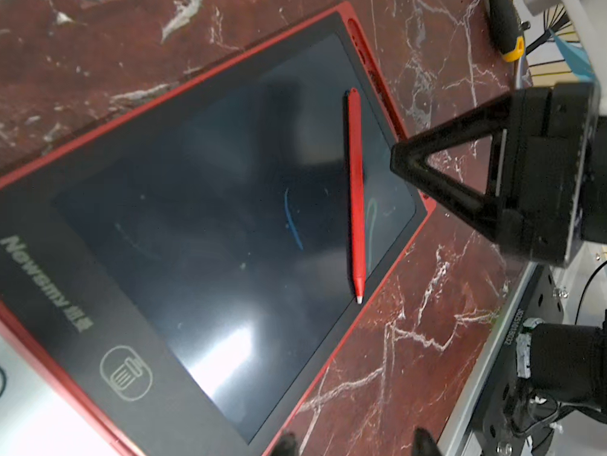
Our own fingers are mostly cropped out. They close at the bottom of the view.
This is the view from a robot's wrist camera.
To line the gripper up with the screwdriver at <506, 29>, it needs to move 0.149 metres right.
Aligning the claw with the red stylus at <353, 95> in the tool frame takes 0.000 metres left and 0.038 metres up.
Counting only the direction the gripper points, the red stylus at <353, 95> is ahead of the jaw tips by 0.189 metres.
